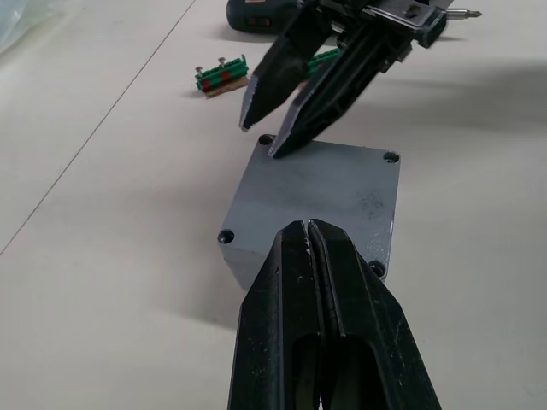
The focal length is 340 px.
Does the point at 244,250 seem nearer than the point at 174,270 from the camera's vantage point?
Yes

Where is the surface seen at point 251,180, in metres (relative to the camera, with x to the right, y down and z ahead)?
(-0.011, -0.012, 0.169)

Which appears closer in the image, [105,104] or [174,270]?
[174,270]

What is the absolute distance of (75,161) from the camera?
11.19 inches

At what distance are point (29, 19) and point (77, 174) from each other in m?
0.272

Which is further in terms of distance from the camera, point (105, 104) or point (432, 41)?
point (105, 104)

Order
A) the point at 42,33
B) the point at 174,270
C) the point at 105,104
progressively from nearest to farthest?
1. the point at 174,270
2. the point at 105,104
3. the point at 42,33

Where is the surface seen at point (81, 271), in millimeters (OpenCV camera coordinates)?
(-131, 45, 225)

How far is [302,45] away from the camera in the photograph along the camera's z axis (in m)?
0.182

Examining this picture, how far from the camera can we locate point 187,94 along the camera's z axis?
12.39 inches

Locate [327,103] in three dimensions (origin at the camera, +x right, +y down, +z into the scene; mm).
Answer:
(25, -48, 158)

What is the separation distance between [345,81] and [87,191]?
0.216 meters

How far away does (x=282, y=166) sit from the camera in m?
0.171

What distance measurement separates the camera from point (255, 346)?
5.7 cm

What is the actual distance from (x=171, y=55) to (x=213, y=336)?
29.5cm

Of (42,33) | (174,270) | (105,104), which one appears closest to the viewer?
(174,270)

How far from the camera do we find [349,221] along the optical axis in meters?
0.154

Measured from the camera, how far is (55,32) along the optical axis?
1.339 ft

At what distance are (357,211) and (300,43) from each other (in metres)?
0.097

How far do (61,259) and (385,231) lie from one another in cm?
21.7

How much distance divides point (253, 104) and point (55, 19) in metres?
0.407

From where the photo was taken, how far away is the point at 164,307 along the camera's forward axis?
0.203 m

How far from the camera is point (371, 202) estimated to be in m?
0.158
